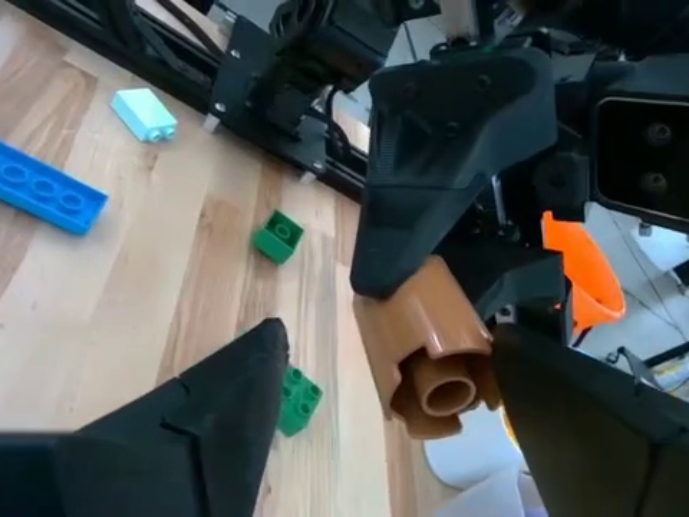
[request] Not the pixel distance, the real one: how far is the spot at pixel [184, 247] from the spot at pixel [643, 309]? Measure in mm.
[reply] Just about 4524 mm.
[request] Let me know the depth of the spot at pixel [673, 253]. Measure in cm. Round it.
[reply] Depth: 445 cm.
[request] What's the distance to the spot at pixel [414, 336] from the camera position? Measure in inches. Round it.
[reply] 4 in.
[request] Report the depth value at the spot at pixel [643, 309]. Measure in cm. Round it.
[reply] 396 cm from the camera.
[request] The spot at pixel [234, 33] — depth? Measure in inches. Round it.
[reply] Maybe 20 in.
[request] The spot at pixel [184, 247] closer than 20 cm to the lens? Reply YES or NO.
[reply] NO
